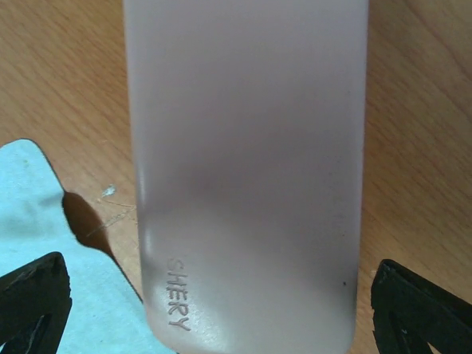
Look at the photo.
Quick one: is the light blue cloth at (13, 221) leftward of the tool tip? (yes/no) yes
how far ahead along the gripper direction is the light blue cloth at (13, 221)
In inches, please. approximately 1.6 in
